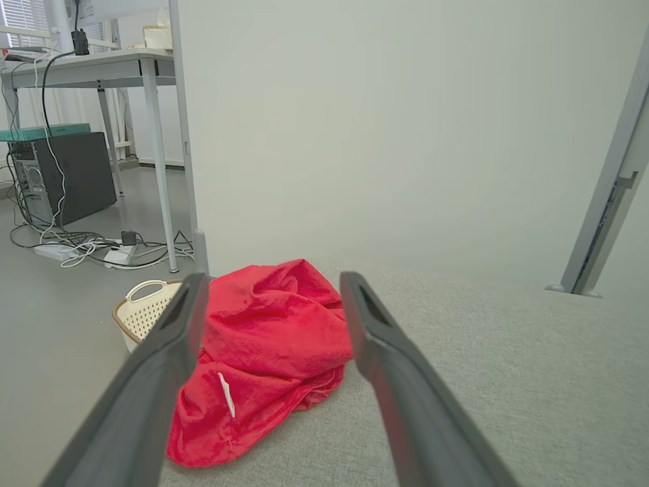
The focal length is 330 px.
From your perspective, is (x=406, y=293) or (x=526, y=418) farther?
(x=406, y=293)

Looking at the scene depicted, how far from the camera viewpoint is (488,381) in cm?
31.3

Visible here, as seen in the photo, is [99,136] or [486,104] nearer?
[486,104]

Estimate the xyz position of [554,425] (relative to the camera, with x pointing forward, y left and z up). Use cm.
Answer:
(27.3, -18.2, -14.4)

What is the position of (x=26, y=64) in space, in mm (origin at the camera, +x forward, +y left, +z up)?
(1140, 1150, 702)

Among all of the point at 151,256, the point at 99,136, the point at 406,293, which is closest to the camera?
the point at 406,293

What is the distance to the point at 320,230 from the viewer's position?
3.016 ft

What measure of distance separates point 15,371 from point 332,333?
92.3cm

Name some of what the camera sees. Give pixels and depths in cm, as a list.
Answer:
- desk (86, 63): 105.3 cm

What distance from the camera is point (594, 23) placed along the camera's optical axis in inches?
25.03

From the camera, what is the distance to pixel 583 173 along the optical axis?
0.72 m

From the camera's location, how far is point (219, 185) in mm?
951

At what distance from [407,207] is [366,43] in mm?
374

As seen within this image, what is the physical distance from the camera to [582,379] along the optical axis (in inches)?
12.69

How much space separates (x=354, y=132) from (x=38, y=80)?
1333 millimetres

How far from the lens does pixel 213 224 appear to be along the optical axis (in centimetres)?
100.7

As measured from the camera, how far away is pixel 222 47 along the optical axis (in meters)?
0.81

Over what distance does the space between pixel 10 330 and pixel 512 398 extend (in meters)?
1.24
